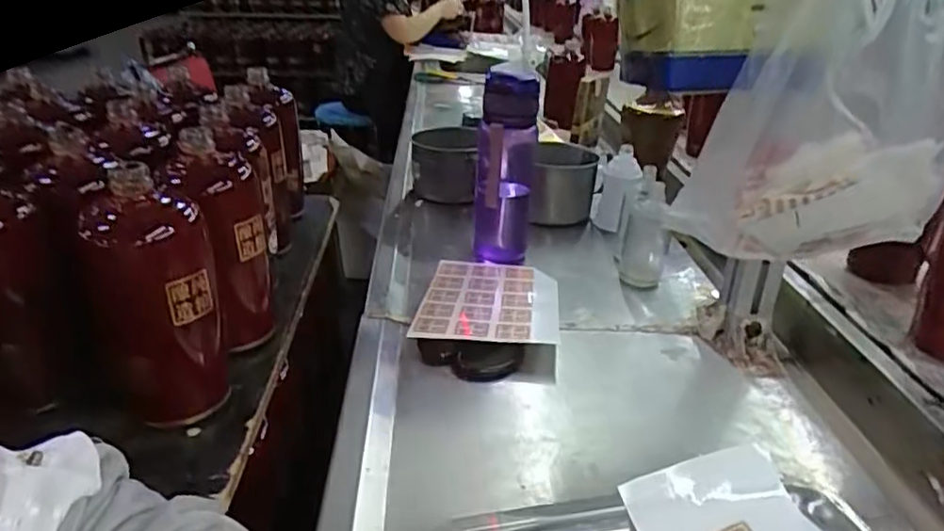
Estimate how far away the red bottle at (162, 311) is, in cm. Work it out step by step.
Opposite edges: (130, 163), (173, 427)
Real span ≈ 19.5 cm
Apparent span = √((173 − 130)² + (427 − 163)²) = 267 px
Focal length ≈ 650 px
Distance from the camera = focal length × real span ÷ apparent span = 650 × 19.5 ÷ 267 = 47.5 cm
